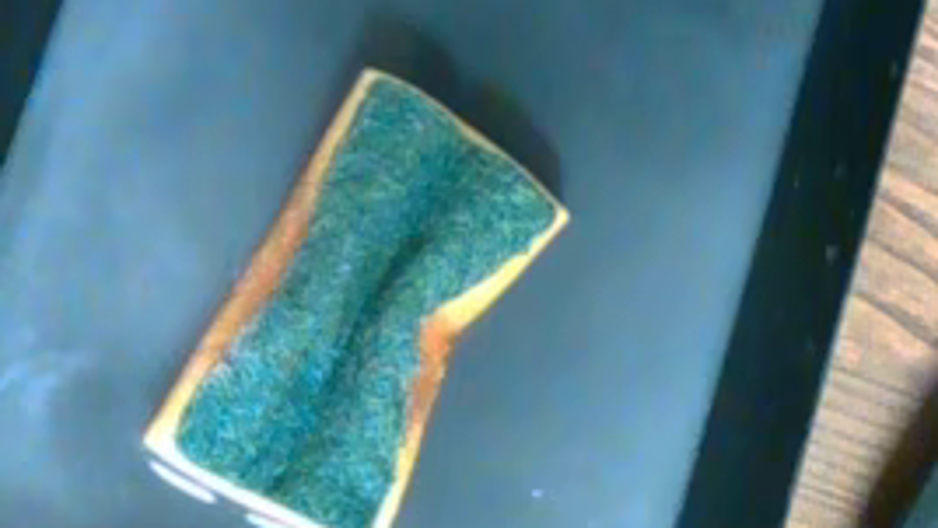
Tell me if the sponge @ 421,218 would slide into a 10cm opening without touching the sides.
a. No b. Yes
b
